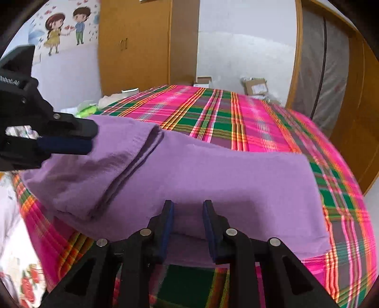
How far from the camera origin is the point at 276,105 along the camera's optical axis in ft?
1.640

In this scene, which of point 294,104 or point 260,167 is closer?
point 260,167

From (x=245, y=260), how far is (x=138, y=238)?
5.5cm

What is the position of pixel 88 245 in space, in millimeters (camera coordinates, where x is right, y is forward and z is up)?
(-97, 100, -76)

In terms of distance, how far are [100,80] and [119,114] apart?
1.252m

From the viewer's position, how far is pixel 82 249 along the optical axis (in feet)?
0.313

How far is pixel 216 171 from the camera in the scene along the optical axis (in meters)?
0.149

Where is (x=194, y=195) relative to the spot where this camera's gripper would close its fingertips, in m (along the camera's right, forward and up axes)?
(0.005, 0.005, 0.010)

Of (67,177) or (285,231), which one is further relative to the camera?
(67,177)

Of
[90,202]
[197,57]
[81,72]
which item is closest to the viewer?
[90,202]

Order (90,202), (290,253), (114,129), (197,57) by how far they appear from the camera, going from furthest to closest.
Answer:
1. (197,57)
2. (114,129)
3. (90,202)
4. (290,253)

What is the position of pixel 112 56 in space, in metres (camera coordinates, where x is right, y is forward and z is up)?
(-0.656, 0.859, 0.958)

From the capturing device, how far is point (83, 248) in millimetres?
96

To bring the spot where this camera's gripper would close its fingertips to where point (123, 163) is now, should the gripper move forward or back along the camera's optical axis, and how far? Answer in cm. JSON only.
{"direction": "forward", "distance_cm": 2.1}

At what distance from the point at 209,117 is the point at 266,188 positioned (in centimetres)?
23.6

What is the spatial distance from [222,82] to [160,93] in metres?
1.035

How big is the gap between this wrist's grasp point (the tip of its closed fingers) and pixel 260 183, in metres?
0.073

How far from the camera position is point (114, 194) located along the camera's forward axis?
0.134m

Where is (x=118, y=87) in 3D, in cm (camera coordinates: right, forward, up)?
(-62.7, 106.0, 71.0)

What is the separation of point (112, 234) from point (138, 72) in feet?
3.840

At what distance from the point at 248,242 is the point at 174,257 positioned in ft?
0.201

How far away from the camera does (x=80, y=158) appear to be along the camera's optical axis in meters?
0.143

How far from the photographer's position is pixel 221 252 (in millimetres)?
63

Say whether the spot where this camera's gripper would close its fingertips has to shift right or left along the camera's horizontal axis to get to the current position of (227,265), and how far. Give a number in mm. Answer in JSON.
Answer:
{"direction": "right", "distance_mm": 30}

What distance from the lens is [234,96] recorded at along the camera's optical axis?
51.3 centimetres

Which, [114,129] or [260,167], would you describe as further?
[114,129]

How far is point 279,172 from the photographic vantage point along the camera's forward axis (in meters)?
0.138
